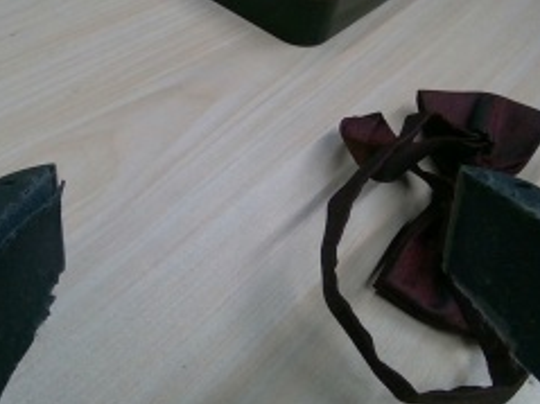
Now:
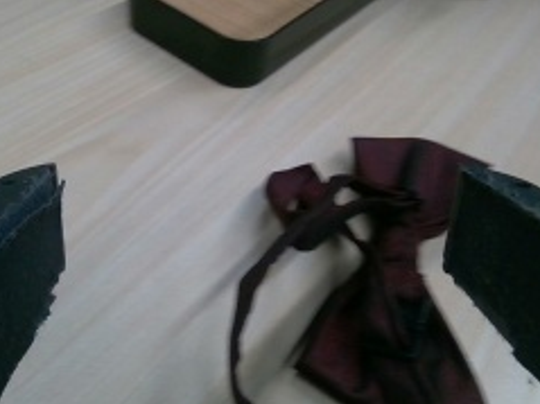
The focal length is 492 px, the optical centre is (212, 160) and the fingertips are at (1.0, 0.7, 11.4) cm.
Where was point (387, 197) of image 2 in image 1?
[462, 137]
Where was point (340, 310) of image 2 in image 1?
[416, 238]
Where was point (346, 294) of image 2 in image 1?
[421, 226]
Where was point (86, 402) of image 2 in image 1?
[184, 308]
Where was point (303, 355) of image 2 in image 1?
[381, 276]
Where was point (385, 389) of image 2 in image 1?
[462, 307]
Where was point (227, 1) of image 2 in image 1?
out of view
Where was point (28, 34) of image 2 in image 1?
out of view
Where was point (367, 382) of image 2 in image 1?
[444, 300]
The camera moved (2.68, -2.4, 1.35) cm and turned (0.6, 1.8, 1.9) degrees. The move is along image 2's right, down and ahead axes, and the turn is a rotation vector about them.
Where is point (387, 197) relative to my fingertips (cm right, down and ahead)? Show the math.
Same point in image 1: (462, 137)
Lens distortion: small
Without the rotation = (462, 137) rotated by (-0.6, -1.8, -1.9) degrees = (442, 135)
Shift in y = 135 - 197 = -62 px
Pixels from centre = 135 - 160 = -25 px
Depth = (focal length × move down - pixels from centre × move ahead) / shift = (492 × (-2.4) - (-25) × 1.35) / (-62) = (-1180.8 - (-33.75)) / (-62) = -1147.05 / (-62) = 18.5 cm
Right of the camera = (x - centre x) × depth / focal length = (387 - 212) × 18.5 / 492 = 6.6 cm
Down from the camera = (y - centre y) × depth / focal length = (197 - 160) × 18.5 / 492 = 1.4 cm
From the fingertips = (right, down, depth) - fingertips = (6.6, 1.4, 18.5) - (1.0, 0.7, 11.4) = (5.6, 0.7, 7.1) cm
Between the fingers? no
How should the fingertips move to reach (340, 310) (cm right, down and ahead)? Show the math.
Same point in image 1: (416, 238)
Lens distortion: small
Without the rotation = (416, 238) rotated by (-0.6, -1.8, -1.9) degrees = (401, 236)
Shift in y = 236 - 310 = -74 px
Pixels from centre = 236 - 160 = 76 px
Depth = (focal length × move down - pixels from centre × move ahead) / shift = (492 × (-2.4) - 76 × 1.35) / (-74) = (-1180.8 - 102.6) / (-74) = -1283.4 / (-74) = 17.3 cm
Right of the camera = (x - centre x) × depth / focal length = (340 - 212) × 17.3 / 492 = 4.5 cm
Down from the camera = (y - centre y) × depth / focal length = (310 - 160) × 17.3 / 492 = 5.3 cm
From the fingertips = (right, down, depth) - fingertips = (4.5, 5.3, 17.3) - (1.0, 0.7, 11.4) = (3.5, 4.6, 5.9) cm
Between the fingers? no
